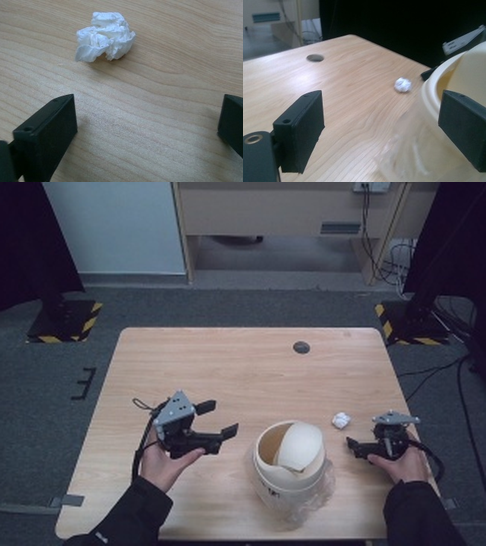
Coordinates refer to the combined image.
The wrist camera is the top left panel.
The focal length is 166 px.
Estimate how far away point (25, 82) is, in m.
0.116
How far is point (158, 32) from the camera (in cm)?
13.6
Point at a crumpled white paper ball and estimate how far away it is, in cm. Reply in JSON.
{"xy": [104, 36], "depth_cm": 10.4}
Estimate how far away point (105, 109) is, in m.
0.107
